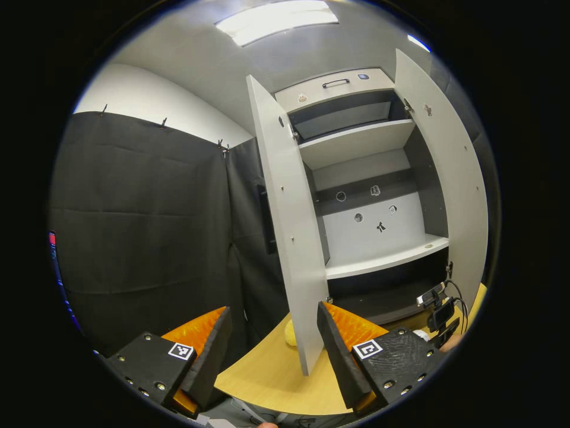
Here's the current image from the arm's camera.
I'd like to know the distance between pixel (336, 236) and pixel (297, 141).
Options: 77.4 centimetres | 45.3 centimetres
45.3 centimetres
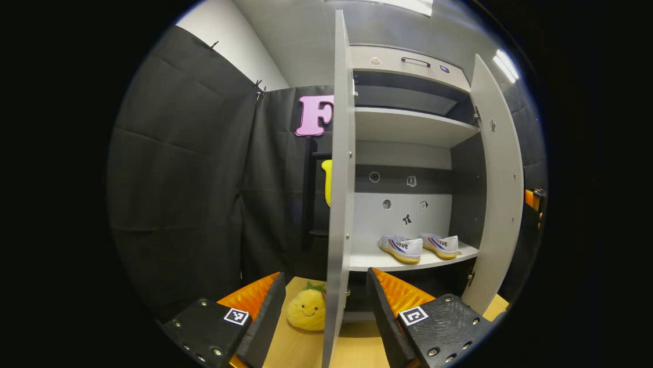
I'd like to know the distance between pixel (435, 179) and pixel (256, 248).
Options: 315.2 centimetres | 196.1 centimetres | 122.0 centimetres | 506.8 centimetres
122.0 centimetres
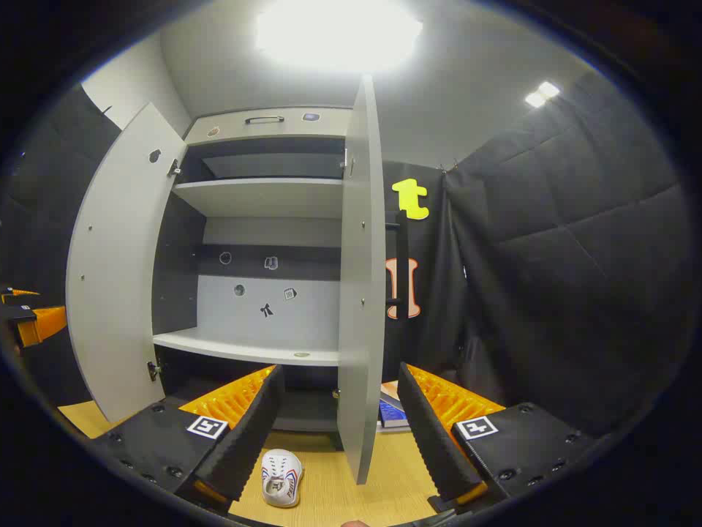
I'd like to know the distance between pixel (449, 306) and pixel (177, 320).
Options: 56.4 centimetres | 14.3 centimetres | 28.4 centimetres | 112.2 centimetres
112.2 centimetres
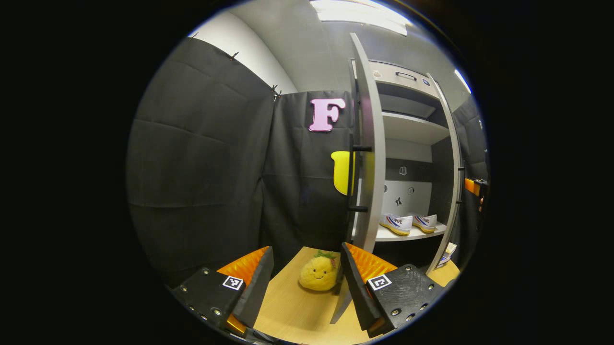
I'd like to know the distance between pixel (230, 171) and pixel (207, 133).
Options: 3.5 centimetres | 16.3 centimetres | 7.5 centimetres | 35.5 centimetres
35.5 centimetres
